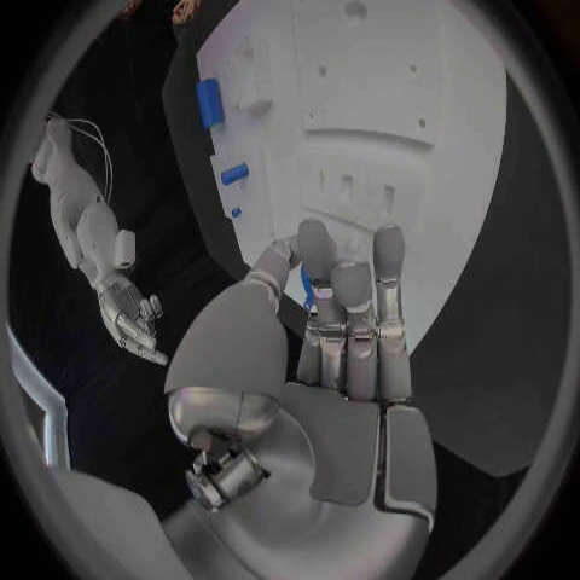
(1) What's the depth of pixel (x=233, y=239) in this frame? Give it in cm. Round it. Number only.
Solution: 39
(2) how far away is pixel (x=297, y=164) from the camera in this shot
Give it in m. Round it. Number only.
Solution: 0.15
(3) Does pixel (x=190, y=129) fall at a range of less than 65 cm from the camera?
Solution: yes
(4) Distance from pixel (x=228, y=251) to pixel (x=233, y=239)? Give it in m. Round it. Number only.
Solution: 0.08
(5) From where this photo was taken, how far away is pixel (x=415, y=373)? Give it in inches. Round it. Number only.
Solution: 8
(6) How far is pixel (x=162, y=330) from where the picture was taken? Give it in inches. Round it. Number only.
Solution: 33
